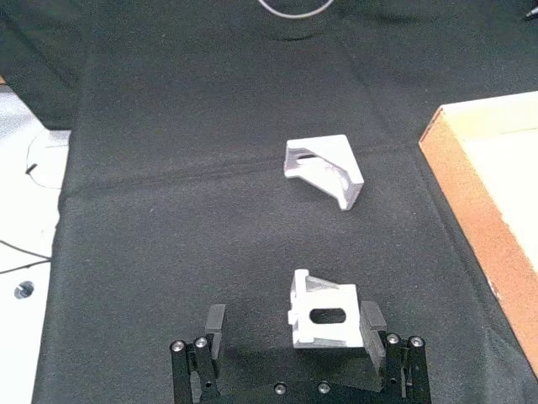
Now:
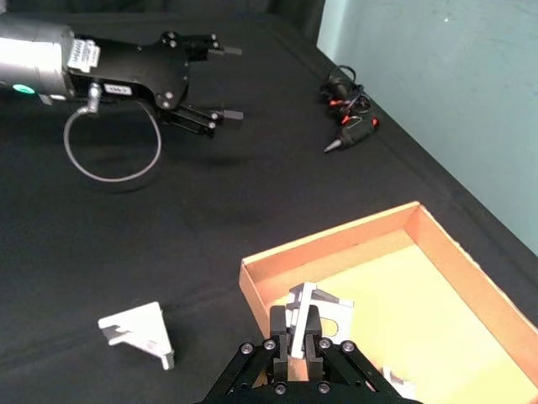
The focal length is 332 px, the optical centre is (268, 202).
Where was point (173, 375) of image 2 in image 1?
[350, 217]
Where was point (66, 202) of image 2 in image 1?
[234, 44]
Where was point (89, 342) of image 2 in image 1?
[265, 171]
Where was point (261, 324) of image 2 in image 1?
[450, 184]
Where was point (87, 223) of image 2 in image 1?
[255, 65]
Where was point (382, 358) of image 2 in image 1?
out of view
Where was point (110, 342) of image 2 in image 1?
[286, 174]
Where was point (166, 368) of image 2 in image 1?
[342, 208]
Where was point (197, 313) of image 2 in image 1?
[373, 165]
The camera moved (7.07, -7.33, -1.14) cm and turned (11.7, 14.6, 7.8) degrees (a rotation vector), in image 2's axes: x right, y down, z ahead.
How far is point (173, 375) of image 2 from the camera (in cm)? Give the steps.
In image 1: (350, 217)
Lens distortion: small
With the camera's turn undone = (350, 217) rotated by (-11.7, -14.6, -7.8) degrees = (271, 280)
Parallax in x = 271 - 173 = 98 px
Pixels from centre = 271 - 268 = 3 px
Depth = (focal length × move right - pixels from centre × move ahead) / parallax = (332 × 7.07 - 3 × (-1.14)) / 98 = (2347.24 - (-3.42)) / 98 = 2350.66 / 98 = 24.0 cm
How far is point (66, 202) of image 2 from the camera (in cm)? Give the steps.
In image 1: (234, 44)
Lens distortion: small
With the camera's turn undone = (234, 44) rotated by (-11.7, -14.6, -7.8) degrees = (133, 125)
Parallax in y = 125 - 202 = -77 px
Pixels from centre = 125 - 202 = -77 px
Depth = (focal length × move down - pixels from centre × move ahead) / parallax = (332 × (-7.33) - (-77) × (-1.14)) / (-77) = (-2433.56 - 87.78) / (-77) = -2521.34 / (-77) = 32.7 cm
